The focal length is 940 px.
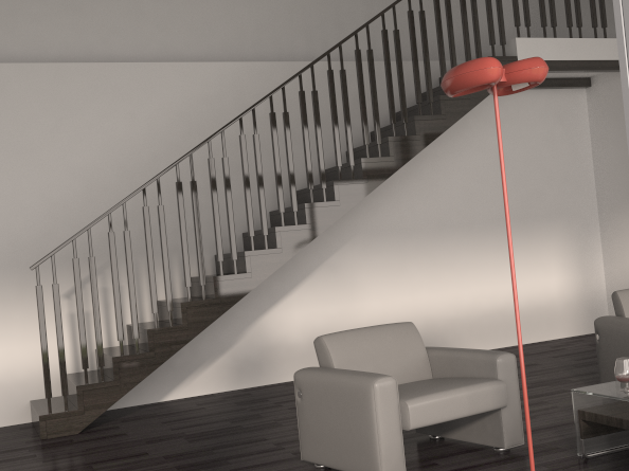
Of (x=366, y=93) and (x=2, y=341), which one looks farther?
(x=366, y=93)

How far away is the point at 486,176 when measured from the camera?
9.63 meters

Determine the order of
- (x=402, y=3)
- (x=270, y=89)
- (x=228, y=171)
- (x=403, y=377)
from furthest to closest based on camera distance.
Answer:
(x=402, y=3), (x=270, y=89), (x=228, y=171), (x=403, y=377)

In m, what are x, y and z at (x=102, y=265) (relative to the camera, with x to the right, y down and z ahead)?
(-1.82, 0.25, 8.29)

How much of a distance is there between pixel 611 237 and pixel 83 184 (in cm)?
545

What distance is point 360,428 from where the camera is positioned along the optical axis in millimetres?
4674

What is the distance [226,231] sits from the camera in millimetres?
8674

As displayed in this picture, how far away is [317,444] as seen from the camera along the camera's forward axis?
5.07m

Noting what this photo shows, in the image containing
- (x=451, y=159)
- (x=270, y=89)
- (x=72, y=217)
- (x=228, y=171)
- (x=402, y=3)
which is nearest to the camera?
(x=228, y=171)

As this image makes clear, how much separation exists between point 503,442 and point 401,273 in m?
4.35

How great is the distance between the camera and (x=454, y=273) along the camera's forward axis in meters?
9.45

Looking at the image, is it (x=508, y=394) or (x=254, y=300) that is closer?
(x=508, y=394)

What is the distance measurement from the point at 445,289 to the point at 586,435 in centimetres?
474

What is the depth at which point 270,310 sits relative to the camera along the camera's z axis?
28.8 feet

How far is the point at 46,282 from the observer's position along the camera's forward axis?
8133mm

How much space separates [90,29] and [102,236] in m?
2.30

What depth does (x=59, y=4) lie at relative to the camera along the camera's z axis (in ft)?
30.4

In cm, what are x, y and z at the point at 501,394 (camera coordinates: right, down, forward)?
(98, 84, 488)

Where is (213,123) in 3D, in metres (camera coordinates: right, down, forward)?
(-0.92, -1.03, 8.68)

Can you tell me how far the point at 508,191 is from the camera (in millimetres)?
9715

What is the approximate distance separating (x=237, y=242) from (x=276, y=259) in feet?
3.31

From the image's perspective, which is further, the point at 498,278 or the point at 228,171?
the point at 498,278

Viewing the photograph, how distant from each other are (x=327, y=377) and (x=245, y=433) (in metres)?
1.70
